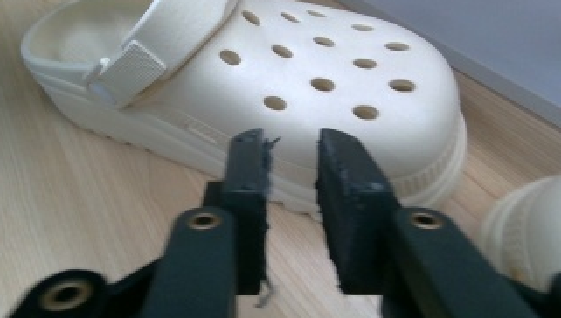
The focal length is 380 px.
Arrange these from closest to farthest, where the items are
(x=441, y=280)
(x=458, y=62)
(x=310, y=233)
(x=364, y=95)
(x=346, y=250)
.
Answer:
(x=441, y=280)
(x=346, y=250)
(x=364, y=95)
(x=310, y=233)
(x=458, y=62)

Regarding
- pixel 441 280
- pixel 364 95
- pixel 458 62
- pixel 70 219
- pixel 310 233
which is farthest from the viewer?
pixel 458 62

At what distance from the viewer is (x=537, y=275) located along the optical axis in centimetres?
12.5

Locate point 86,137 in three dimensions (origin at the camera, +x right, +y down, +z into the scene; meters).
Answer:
(-0.128, -0.014, 0.244)

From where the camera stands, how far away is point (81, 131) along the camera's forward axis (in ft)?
0.810

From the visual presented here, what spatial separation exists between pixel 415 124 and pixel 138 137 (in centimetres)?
15.2

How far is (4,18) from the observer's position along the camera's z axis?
13.16 inches

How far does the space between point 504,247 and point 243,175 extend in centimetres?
11.4

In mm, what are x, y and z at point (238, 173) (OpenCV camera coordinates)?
(-9, 3, 82)

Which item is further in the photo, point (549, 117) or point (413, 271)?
point (549, 117)

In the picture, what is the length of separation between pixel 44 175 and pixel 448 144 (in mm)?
229

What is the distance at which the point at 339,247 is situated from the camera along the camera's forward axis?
0.082m

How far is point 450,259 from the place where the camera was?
63 mm

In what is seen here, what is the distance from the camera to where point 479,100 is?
22.2 cm

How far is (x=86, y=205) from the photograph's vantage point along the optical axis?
217 millimetres

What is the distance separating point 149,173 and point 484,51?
0.212m

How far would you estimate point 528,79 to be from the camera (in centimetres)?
21.4

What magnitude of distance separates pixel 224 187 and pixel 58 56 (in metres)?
0.208

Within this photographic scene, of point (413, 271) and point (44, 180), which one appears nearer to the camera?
point (413, 271)

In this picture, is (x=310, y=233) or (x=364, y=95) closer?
(x=364, y=95)

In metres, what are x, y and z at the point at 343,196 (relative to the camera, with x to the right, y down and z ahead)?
(0.013, 0.008, 0.080)

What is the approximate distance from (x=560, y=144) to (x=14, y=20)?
1.398 ft

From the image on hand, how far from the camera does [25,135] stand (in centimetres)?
25.2
